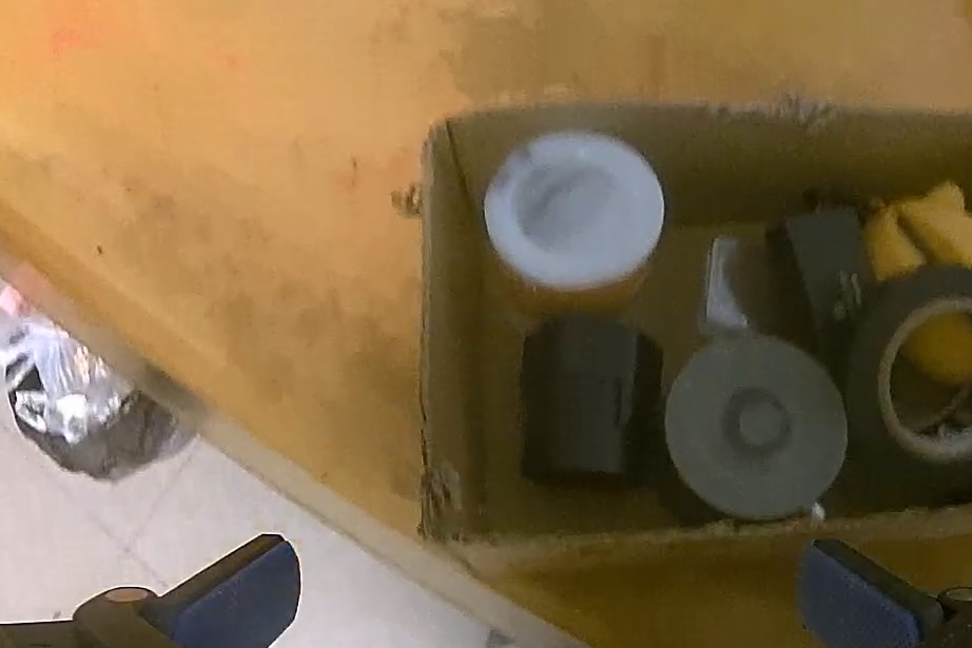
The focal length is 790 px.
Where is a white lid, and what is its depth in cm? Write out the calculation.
Location: (570, 202)
Edge pixels: (484, 211), (664, 211)
Apparent span = 664 - 484 = 180 px
Actual span: about 5.4 cm
Distance = focal length * actual span / apparent span = 790 * 5.4 / 180 = 23.7 cm
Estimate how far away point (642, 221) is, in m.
0.233
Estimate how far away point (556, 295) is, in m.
0.231
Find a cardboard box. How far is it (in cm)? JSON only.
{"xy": [735, 169], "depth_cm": 26.0}
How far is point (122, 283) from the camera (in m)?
0.300
